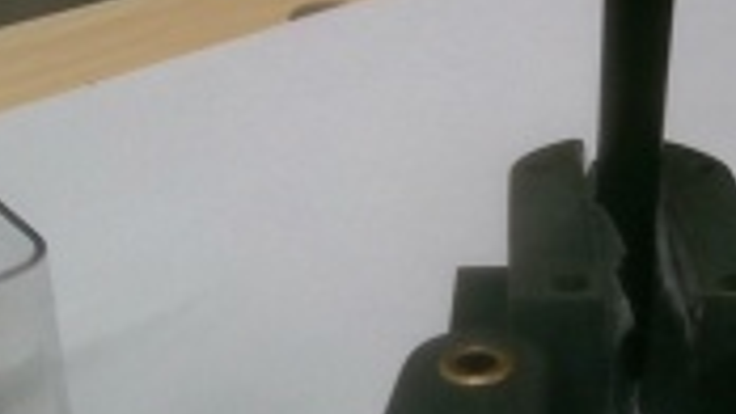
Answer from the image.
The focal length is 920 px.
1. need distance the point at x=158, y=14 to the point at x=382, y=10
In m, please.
0.12 meters.
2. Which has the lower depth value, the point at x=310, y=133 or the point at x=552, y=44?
The point at x=310, y=133.
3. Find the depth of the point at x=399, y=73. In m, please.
0.43 meters.
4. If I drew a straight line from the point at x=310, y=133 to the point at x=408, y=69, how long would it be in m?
0.07 meters.
